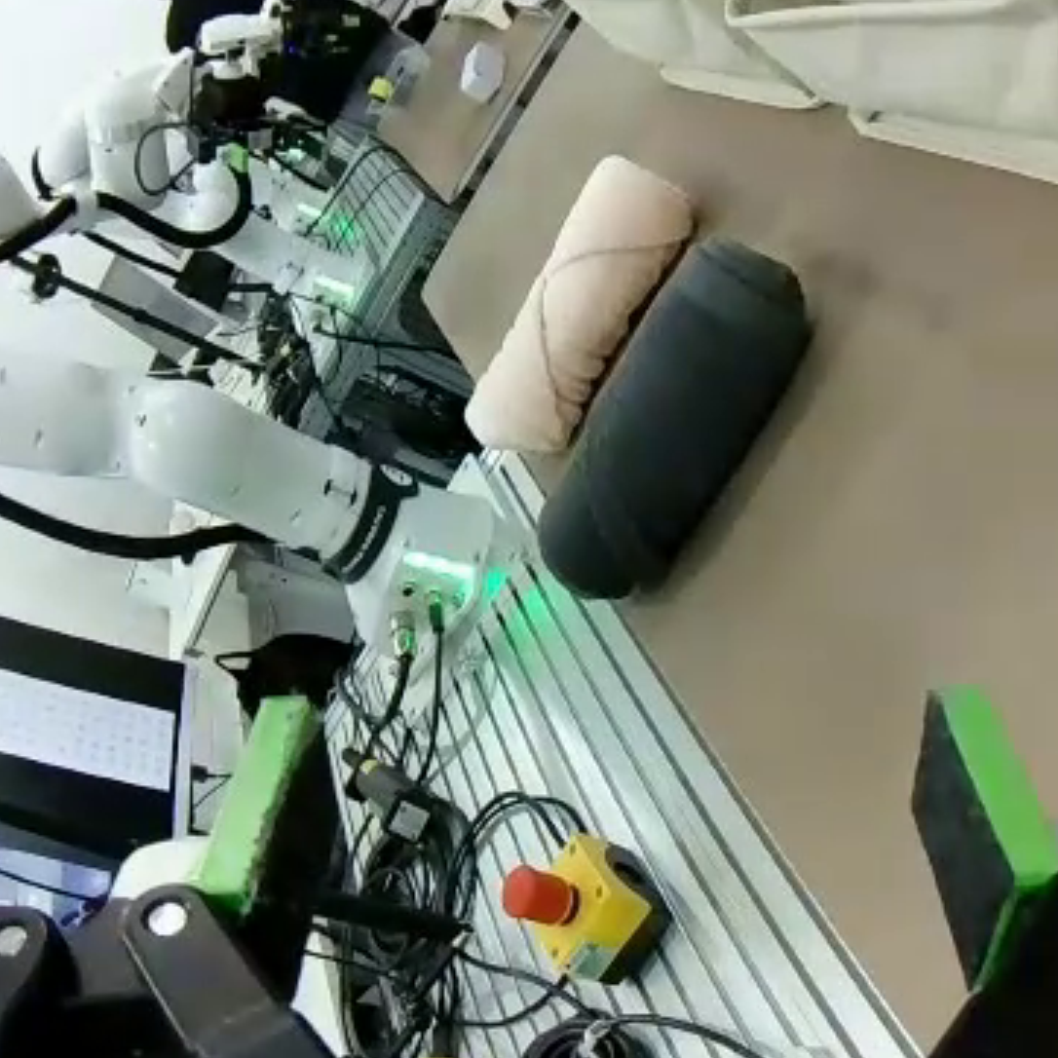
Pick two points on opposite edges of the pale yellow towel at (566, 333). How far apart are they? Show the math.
Actual size ≈ 21.1 cm
Opposite edges: (503, 445), (657, 176)
Apparent size = √((657 − 503)² + (445 − 176)²) = 310 px
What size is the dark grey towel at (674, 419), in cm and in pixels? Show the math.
Actual size ≈ 20.7 cm
Opposite edges: (573, 590), (770, 261)
Apparent size = √((770 − 573)² + (590 − 261)²) = 383 px
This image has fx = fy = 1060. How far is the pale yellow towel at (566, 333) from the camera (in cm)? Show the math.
Distance from the camera = focal length × actual size ÷ apparent size = 1060 × 21.1 ÷ 310 = 72.1 cm
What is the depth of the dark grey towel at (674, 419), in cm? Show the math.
Distance from the camera = focal length × actual size ÷ apparent size = 1060 × 20.7 ÷ 383 = 57.3 cm
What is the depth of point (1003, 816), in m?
0.11
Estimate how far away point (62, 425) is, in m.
0.87
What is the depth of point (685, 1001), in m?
0.64
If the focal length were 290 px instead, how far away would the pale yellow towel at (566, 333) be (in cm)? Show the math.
Distance from the camera = focal length × actual size ÷ apparent size = 290 × 21.1 ÷ 310 = 19.7 cm
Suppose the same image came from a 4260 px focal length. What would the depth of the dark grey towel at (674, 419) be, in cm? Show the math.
Distance from the camera = focal length × actual size ÷ apparent size = 4260 × 20.7 ÷ 383 = 230.2 cm
